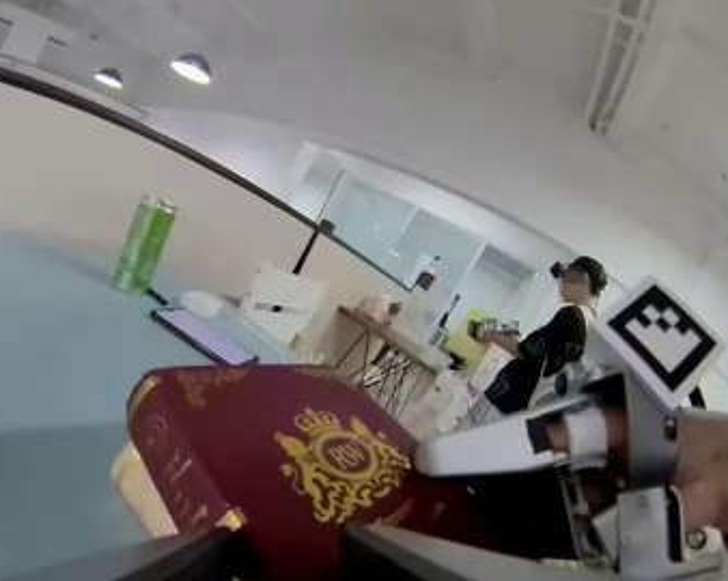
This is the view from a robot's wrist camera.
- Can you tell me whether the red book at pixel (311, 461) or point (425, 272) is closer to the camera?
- The red book at pixel (311, 461).
